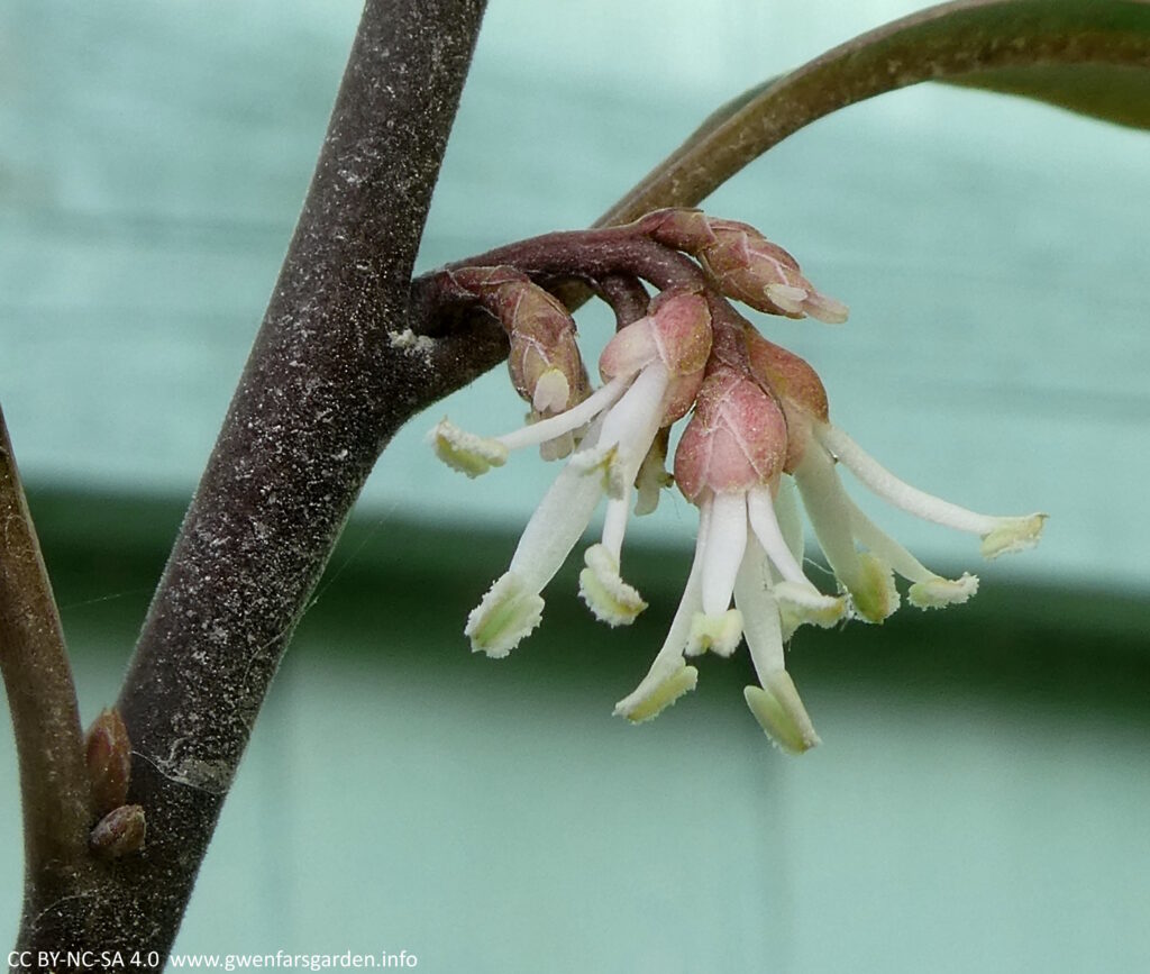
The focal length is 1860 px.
In this image, is the flower cluster narrower than 3.7 centimeters? Reply YES or NO.
YES
